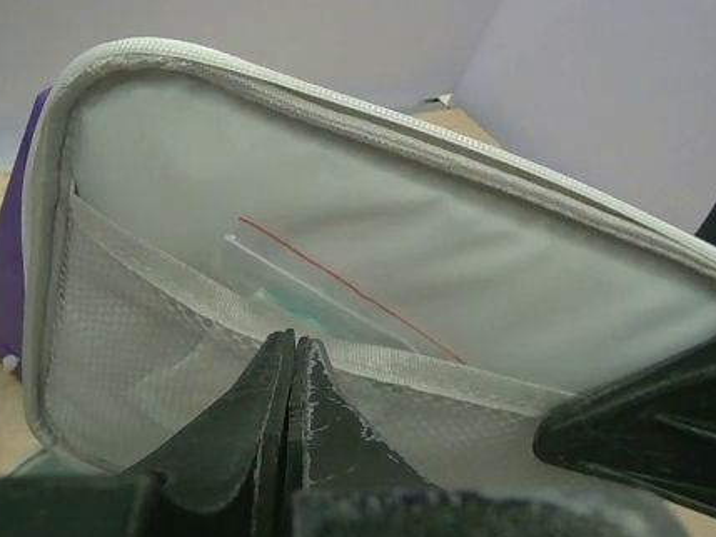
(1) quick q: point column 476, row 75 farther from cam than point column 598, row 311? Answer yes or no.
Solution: yes
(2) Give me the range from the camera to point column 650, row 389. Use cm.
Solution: 19.4 cm
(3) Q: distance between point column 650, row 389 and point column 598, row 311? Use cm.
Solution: 2.9 cm
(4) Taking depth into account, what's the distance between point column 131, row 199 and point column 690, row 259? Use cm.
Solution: 15.5 cm
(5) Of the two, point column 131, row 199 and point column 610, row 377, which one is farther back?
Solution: point column 610, row 377
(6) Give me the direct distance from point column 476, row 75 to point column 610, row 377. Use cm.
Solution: 75.8 cm
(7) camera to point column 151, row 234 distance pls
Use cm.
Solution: 17.6 cm
